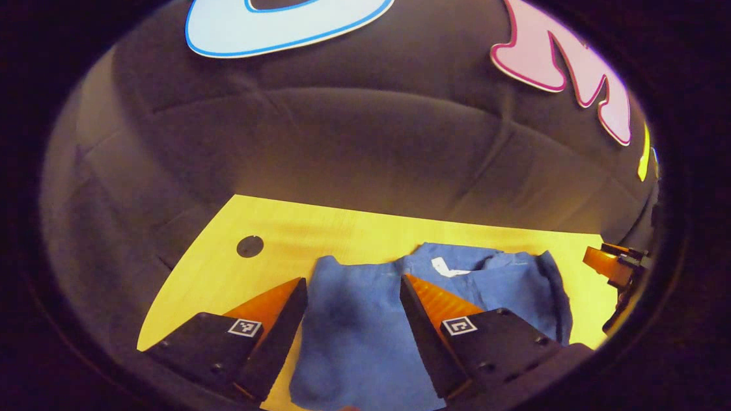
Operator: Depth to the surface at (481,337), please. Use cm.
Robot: 5.9 centimeters from the camera.
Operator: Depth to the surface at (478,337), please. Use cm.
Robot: 6.0 centimeters from the camera.
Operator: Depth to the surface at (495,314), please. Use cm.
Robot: 7.4 centimeters from the camera.
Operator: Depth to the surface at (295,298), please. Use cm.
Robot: 12.8 centimeters from the camera.
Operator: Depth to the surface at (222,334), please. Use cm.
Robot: 5.6 centimeters from the camera.
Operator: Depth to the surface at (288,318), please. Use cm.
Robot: 10.4 centimeters from the camera.
